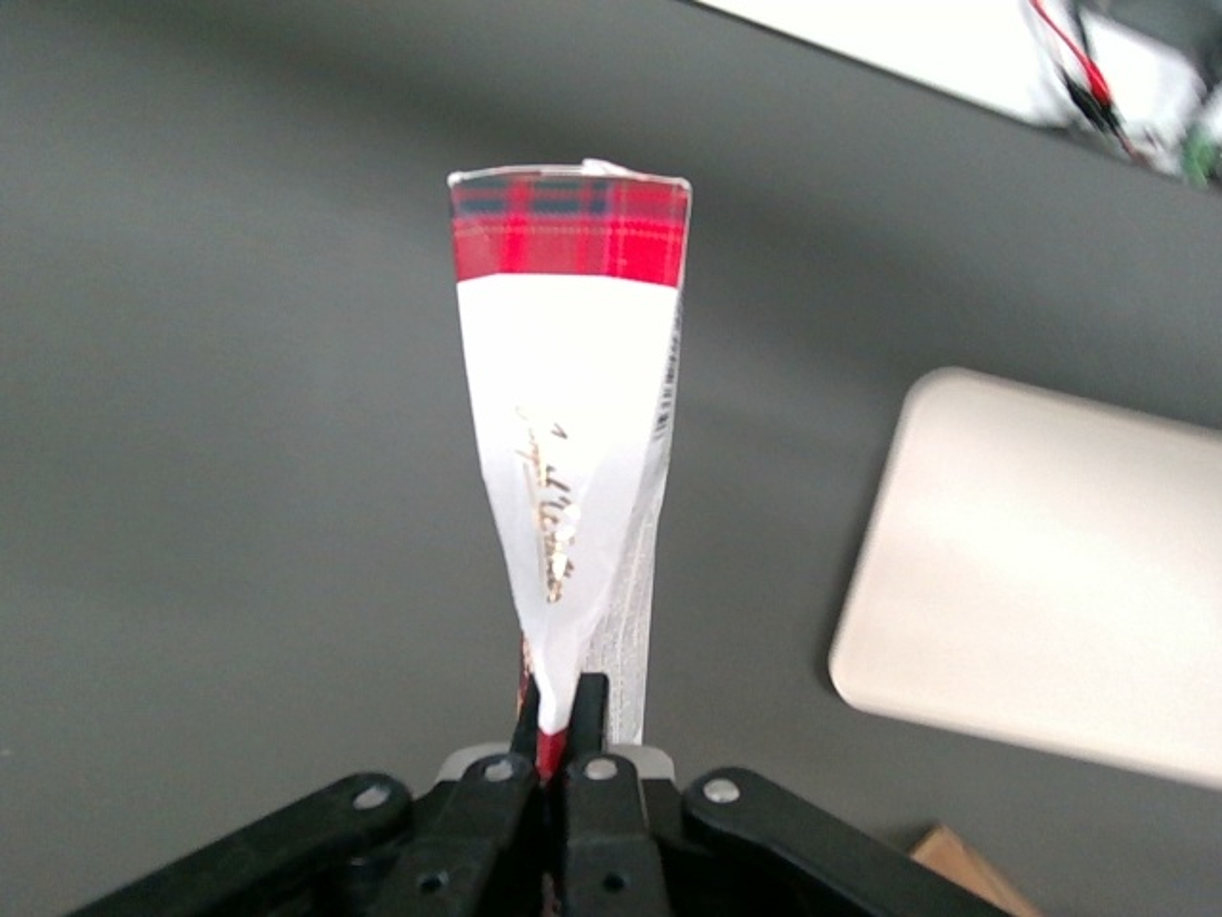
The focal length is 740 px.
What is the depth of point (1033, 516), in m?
0.558
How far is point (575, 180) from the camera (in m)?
0.124
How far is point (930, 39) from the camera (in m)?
0.502
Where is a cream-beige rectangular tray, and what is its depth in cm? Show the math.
Position in the image: (1033, 606)
Edge pixels: (1021, 743), (1096, 403)
Size in the image = √((1096 - 1021)² + (743 - 403)²) = 348 px
Real size ≈ 27.3 cm
Distance from the camera = focal length · real size / size in the image = 740 · 27.3 / 348 = 58.1 cm
